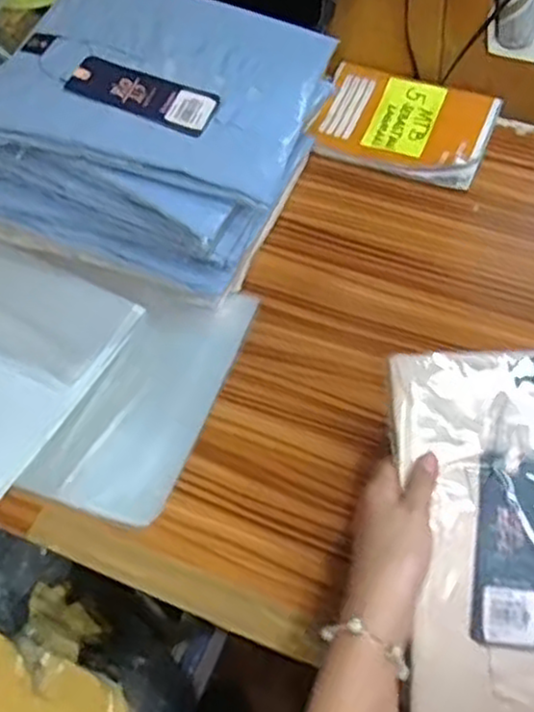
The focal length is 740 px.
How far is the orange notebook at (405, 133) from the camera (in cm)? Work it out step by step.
Endpoints: (320, 109), (486, 150)
True size ≈ 19.7 cm
Size in the image = √((486 - 320)² + (150 - 109)²) = 171 px
Depth = focal length × true size / size in the image = 740 × 19.7 / 171 = 85.3 cm
